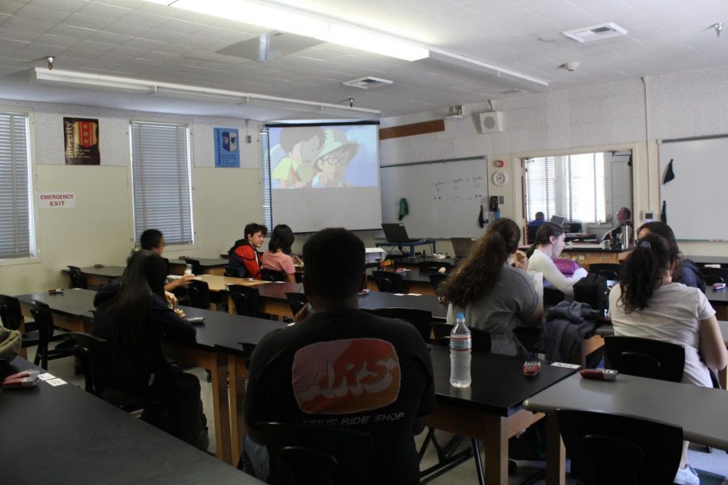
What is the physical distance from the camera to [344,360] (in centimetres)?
152

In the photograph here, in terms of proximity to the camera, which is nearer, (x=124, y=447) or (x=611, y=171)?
(x=124, y=447)

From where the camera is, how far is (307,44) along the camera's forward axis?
539cm

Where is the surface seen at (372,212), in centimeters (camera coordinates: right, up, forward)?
(15, 51, 1021)

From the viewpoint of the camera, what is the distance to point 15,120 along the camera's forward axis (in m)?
7.39

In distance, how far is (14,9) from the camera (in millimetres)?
4340

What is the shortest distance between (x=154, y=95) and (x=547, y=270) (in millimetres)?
5221

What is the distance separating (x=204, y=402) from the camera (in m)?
4.45

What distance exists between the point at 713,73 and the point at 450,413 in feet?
22.3

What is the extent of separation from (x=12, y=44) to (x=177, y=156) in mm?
3829

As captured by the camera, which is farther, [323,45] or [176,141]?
[176,141]

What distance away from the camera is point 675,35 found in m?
5.75

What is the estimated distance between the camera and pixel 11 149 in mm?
7352

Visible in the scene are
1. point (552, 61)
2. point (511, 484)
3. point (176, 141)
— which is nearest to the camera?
point (511, 484)

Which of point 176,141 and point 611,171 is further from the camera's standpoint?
point 611,171

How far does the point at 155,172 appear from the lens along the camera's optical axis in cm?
871

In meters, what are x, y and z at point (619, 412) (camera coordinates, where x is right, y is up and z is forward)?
(0.78, -0.52, 1.82)

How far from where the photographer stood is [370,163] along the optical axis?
33.0ft

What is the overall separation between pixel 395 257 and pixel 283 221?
2.36 metres

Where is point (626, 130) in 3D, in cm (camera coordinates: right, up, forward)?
(343, 146, 776)

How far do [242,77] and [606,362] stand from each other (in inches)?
201

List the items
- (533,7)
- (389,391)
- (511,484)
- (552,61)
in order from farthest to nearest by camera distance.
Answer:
(552,61) → (533,7) → (511,484) → (389,391)

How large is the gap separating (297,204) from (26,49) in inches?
197
